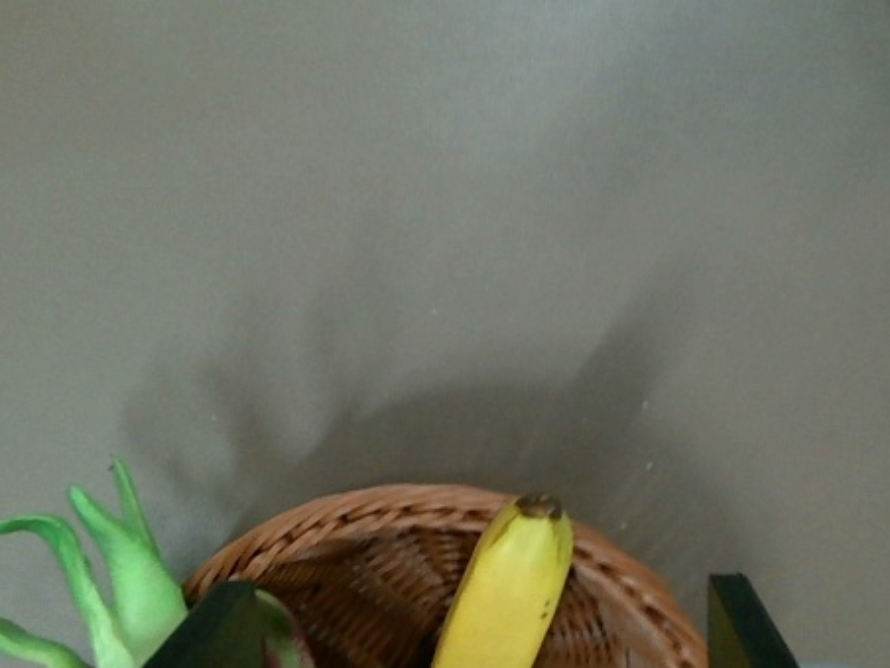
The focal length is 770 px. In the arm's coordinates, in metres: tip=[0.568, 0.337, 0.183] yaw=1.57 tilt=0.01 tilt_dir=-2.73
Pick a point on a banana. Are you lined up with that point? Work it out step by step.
Banana: at (505, 603)
Where the gripper would land: (507, 400)
Gap right in the picture ≈ 0.001 m
Gap up in the picture ≈ -0.045 m
Picture right, in the arm's axes = (cos(yaw), sin(yaw)) = (cos(1.57), sin(1.57)) = (0.001, 1.000)
Picture up, in the arm's axes = (-sin(yaw), cos(yaw)) = (-1.000, 0.001)
Move = gap right × picture right + gap up × picture up = 0.001 × (0.001, 1.000) + (-0.045) × (-1.000, 0.001) = (0.045, 0.001) m
Goal = tip + move = (0.568, 0.337) + (0.045, 0.001) = (0.613, 0.338) m
Distance to move = √(0.045² + 0.001²) = 0.045 m
Lined up (within 0.02 m)? 0.045 ≥ 0.02, so no
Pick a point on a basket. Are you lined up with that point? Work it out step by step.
Basket: at (365, 564)
Where the gripper would land: (507, 400)
Gap right in the picture ≈ -0.065 m
Gap up in the picture ≈ -0.071 m
Picture right, in the arm's axes = (cos(yaw), sin(yaw)) = (cos(1.57), sin(1.57)) = (0.001, 1.000)
Picture up, in the arm's axes = (-sin(yaw), cos(yaw)) = (-1.000, 0.001)
Move = gap right × picture right + gap up × picture up = -0.065 × (0.001, 1.000) + (-0.071) × (-1.000, 0.001) = (0.071, -0.065) m
Goal = tip + move = (0.568, 0.337) + (0.071, -0.065) = (0.639, 0.272) m
Distance to move = √(0.071² + (-0.065)²) = 0.096 m
Lined up (within 0.02 m)? 0.096 ≥ 0.02, so no
